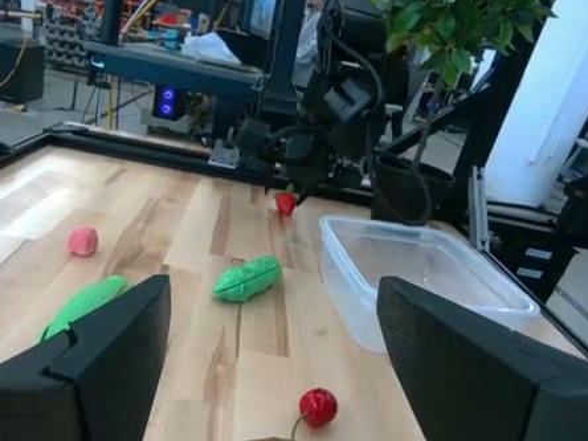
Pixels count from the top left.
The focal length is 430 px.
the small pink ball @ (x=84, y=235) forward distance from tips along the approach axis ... 31.2 cm
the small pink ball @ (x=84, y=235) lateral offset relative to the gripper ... 16.9 cm left
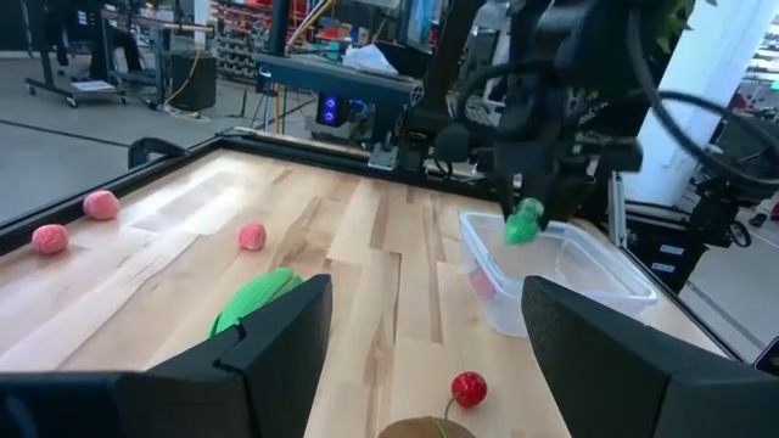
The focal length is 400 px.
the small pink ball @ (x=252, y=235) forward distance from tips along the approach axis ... 31.0 cm
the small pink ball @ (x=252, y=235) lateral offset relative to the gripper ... 16.8 cm left
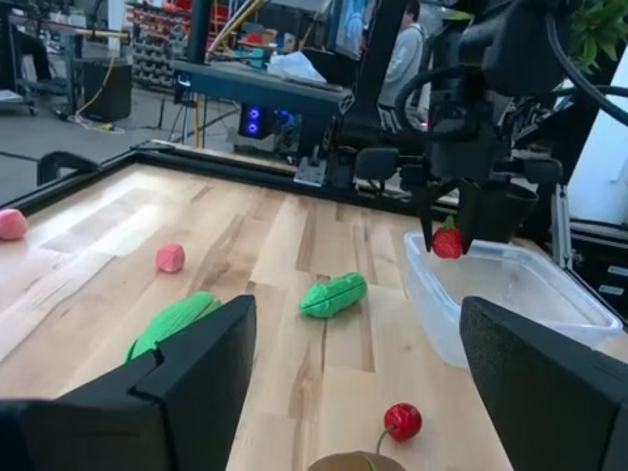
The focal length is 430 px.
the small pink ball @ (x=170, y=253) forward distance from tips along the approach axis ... 31.2 cm
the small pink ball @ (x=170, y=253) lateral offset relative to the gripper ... 16.8 cm left
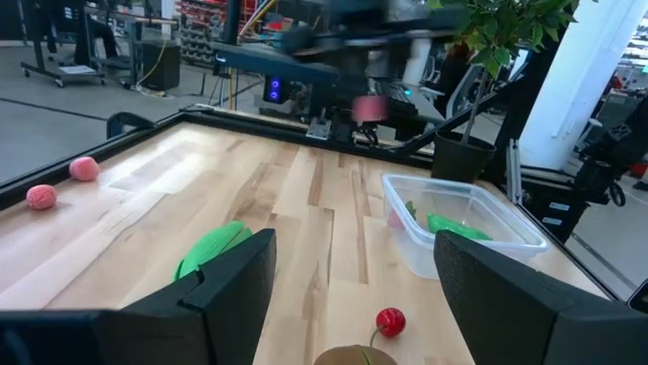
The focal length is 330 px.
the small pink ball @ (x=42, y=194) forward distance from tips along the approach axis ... 23.9 cm
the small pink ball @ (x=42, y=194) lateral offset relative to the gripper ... 32.9 cm left
